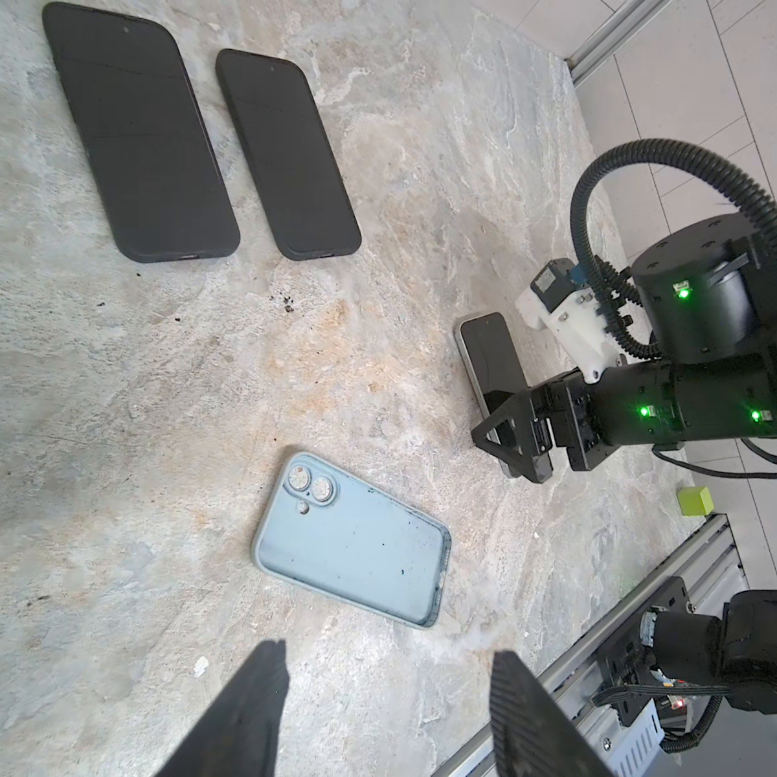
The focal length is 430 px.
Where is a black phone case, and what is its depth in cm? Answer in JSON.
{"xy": [160, 230], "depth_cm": 26.3}
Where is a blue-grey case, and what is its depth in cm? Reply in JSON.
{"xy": [359, 548], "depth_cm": 30.3}
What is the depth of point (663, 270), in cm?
23.5
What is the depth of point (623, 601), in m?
0.477
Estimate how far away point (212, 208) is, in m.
0.284
